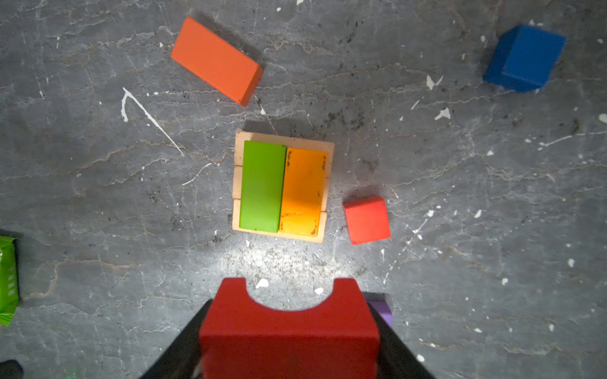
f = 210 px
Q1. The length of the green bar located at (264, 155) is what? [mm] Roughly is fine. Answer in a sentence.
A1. Along its longest axis, the green bar located at (264, 155) measures 59 mm.

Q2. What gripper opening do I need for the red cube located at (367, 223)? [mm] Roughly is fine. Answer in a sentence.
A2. Measured across, the red cube located at (367, 223) comes to 31 mm.

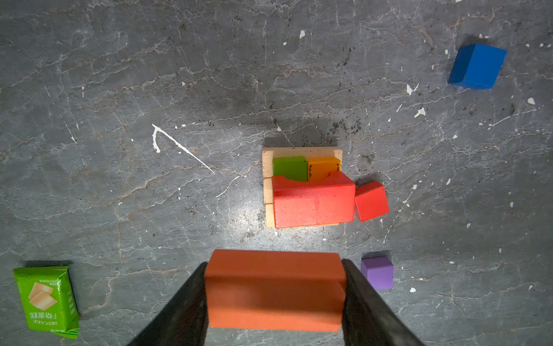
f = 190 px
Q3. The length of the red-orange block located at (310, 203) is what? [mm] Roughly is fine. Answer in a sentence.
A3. Along its longest axis, the red-orange block located at (310, 203) measures 59 mm.

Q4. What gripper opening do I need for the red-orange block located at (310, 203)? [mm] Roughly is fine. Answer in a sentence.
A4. Measured across, the red-orange block located at (310, 203) comes to 31 mm.

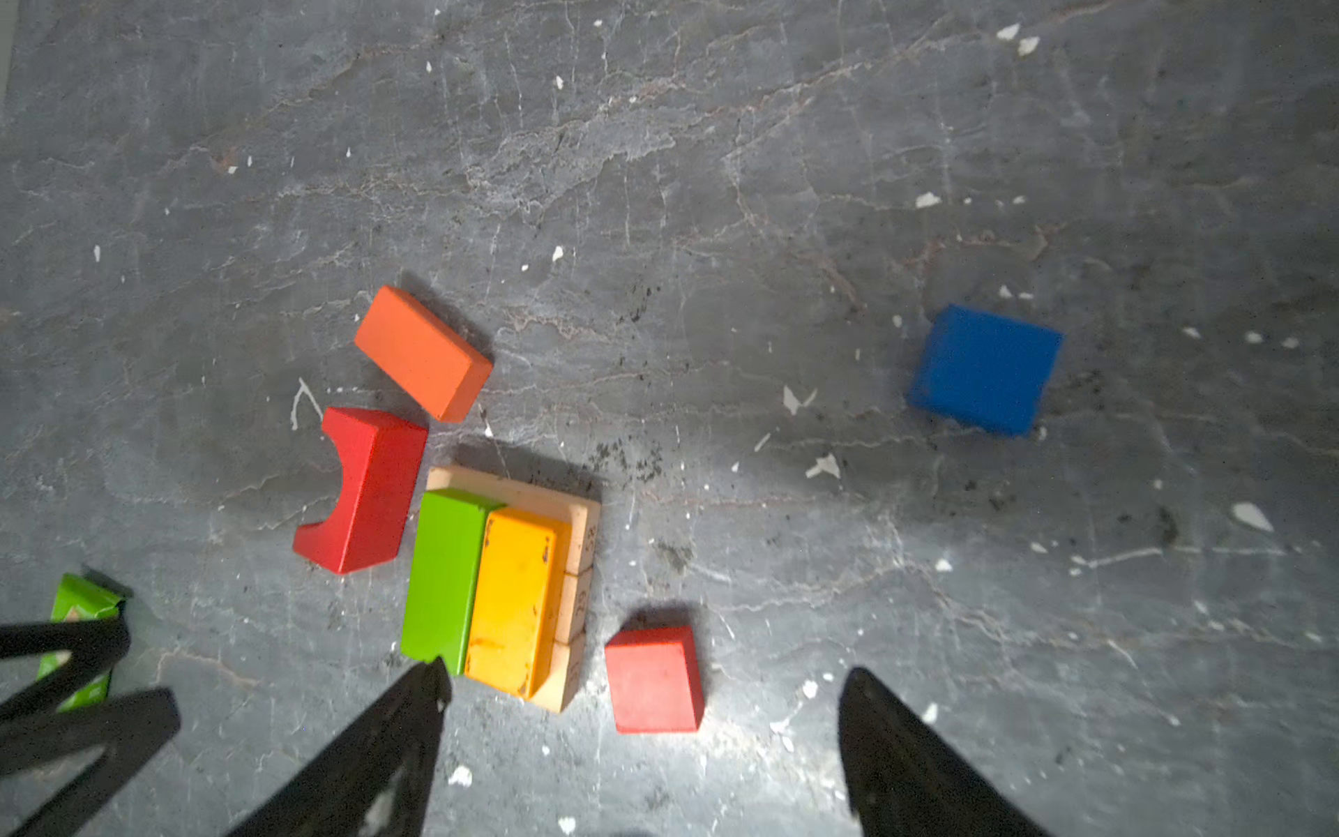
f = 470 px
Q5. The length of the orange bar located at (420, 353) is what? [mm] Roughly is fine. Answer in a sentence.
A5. Along its longest axis, the orange bar located at (420, 353) measures 62 mm.

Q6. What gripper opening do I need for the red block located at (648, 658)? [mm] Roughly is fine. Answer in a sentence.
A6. Measured across, the red block located at (648, 658) comes to 33 mm.

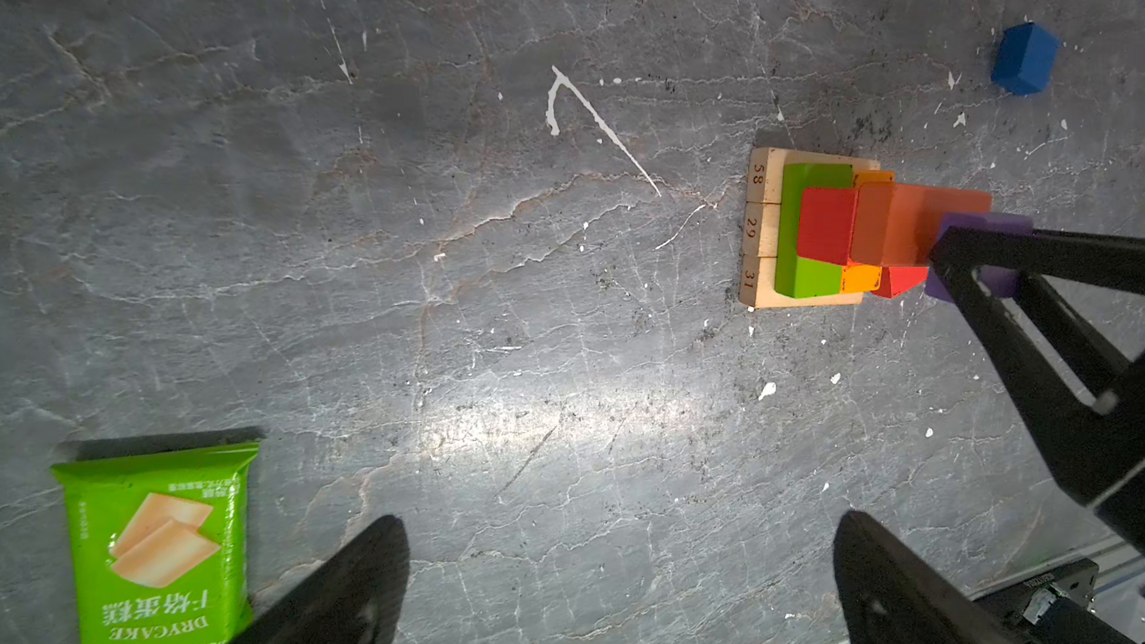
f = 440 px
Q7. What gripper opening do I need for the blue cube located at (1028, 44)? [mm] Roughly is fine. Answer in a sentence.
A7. Measured across, the blue cube located at (1028, 44) comes to 34 mm.

